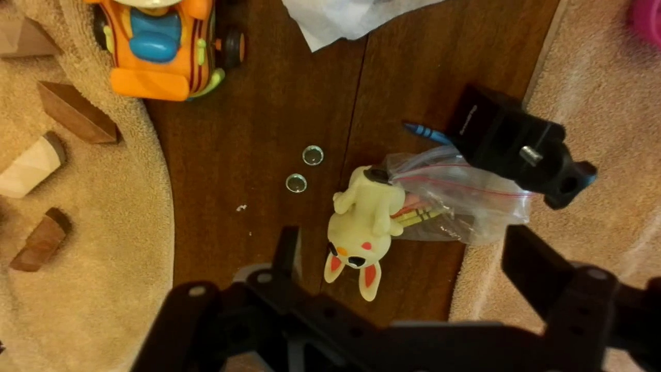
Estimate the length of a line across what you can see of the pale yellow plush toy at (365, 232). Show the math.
Actual size ≈ 5.8 cm
Opposite edges: (331, 217), (390, 243)
Apparent size = √((390 − 331)² + (243 − 217)²) = 64 px
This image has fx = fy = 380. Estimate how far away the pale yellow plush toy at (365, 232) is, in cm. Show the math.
Distance from the camera = focal length × actual size ÷ apparent size = 380 × 5.8 ÷ 64 = 34.4 cm
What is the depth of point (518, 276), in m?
0.148
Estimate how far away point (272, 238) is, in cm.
38.8
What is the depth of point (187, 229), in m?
0.379
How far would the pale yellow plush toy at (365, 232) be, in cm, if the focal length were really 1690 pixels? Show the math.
Distance from the camera = focal length × actual size ÷ apparent size = 1690 × 5.8 ÷ 64 = 153.2 cm
